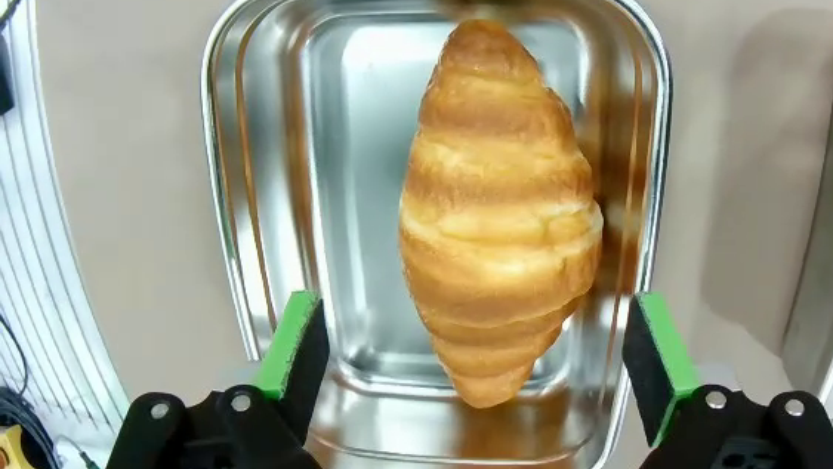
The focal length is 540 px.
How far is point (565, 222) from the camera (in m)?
0.16
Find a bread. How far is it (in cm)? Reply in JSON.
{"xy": [500, 216], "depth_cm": 15.5}
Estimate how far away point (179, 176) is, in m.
0.21
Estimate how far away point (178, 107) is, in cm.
19.8
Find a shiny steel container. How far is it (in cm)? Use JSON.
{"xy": [320, 61], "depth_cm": 18.8}
